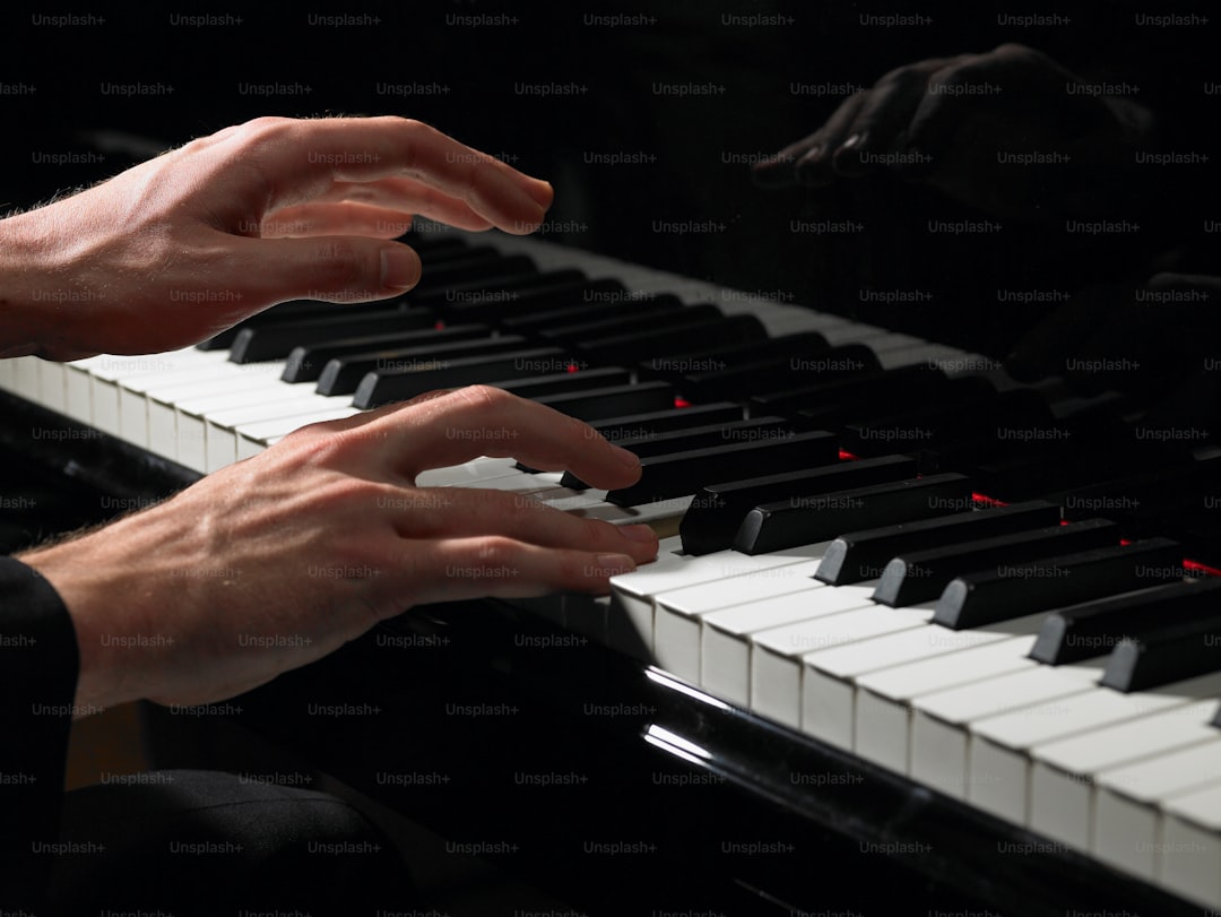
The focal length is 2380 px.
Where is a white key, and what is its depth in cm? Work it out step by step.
Pixel: (880, 656)
Edge pixels: (802, 707), (1040, 614)
Apparent size = √((1040 − 802)² + (707 − 614)²) = 256 px
Actual size ≈ 7.5 cm
Depth = focal length × actual size ÷ apparent size = 2380 × 7.5 ÷ 256 = 69.7 cm
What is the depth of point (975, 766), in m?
0.66
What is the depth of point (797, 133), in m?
0.92
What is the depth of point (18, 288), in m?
0.89
